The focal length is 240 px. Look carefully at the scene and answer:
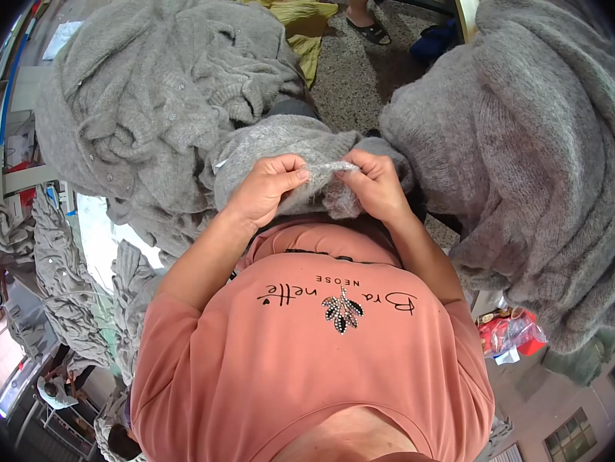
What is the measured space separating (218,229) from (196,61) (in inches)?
15.77

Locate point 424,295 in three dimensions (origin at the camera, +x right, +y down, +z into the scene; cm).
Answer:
(12.8, 7.1, 23.0)

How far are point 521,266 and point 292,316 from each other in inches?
13.42

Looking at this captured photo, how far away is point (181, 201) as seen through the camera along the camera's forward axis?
514 mm

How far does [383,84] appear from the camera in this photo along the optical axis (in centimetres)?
84.3

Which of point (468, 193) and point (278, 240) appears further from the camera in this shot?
point (278, 240)

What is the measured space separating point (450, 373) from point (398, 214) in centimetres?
18.7

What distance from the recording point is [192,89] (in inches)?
14.15

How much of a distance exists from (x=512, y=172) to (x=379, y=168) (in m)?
0.158

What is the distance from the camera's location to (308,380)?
156 mm

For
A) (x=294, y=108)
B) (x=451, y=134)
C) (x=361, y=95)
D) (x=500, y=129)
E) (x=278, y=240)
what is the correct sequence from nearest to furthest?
(x=500, y=129) < (x=451, y=134) < (x=278, y=240) < (x=294, y=108) < (x=361, y=95)

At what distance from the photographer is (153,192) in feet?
1.505

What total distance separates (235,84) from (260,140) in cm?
21.0

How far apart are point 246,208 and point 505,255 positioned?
1.235 feet

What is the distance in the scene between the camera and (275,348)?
17.2cm

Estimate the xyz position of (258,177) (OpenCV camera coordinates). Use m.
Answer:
(-0.055, -0.060, 0.257)

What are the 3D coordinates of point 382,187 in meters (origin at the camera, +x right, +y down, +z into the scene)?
(0.084, -0.049, 0.254)

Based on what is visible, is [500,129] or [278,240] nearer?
[500,129]

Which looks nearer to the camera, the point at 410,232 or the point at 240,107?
the point at 410,232

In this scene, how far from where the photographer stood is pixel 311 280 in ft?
0.730

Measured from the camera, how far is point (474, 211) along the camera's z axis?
278 millimetres

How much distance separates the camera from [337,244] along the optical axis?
0.318 meters

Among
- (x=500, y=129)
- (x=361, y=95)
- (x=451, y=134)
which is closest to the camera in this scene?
(x=500, y=129)
